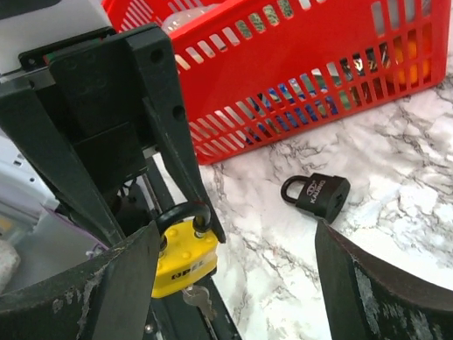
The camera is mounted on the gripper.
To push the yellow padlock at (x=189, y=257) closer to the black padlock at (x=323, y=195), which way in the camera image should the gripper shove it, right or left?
right
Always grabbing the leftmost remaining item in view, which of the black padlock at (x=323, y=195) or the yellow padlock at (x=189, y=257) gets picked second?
the black padlock
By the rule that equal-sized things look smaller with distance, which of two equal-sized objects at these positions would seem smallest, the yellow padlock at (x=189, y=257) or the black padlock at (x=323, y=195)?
the black padlock
